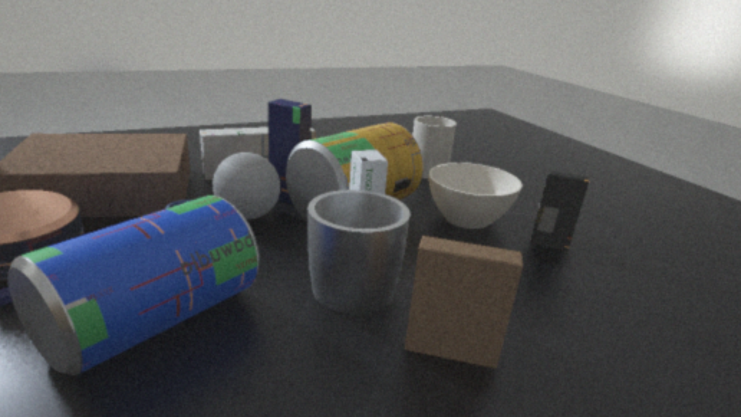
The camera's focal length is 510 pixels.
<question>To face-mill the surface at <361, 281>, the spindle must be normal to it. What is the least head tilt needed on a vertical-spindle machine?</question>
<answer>86°.</answer>
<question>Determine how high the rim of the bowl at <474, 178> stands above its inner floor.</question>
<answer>3.4 centimeters.</answer>
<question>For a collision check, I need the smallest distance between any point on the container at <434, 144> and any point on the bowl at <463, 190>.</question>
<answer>6.4 centimeters.</answer>
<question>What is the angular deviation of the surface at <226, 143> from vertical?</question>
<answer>2°.</answer>
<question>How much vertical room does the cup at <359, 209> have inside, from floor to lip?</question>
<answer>5.7 centimeters.</answer>
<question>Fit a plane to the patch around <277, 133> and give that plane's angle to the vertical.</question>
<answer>0°.</answer>
